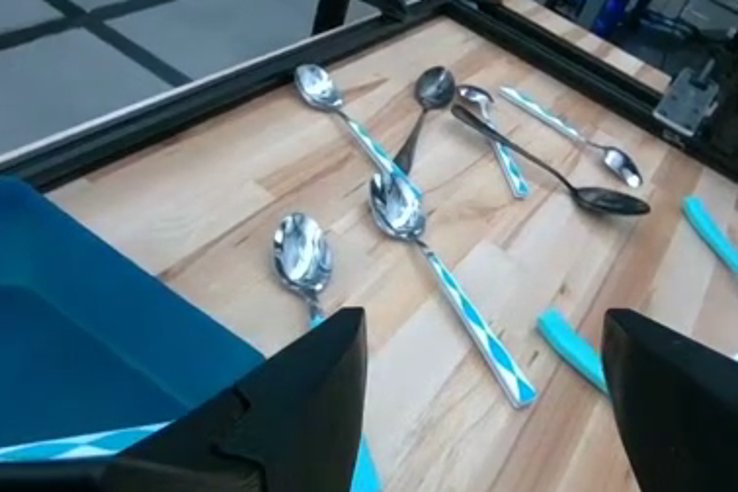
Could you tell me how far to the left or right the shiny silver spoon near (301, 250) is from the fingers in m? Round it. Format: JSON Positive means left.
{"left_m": 0.09}
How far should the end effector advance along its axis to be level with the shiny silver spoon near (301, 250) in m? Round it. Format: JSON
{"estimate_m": 0.28}
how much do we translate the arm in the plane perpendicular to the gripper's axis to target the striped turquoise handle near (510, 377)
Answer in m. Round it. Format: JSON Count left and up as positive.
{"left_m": -0.04, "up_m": -0.17}
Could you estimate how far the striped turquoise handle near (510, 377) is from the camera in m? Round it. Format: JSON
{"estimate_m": 0.40}
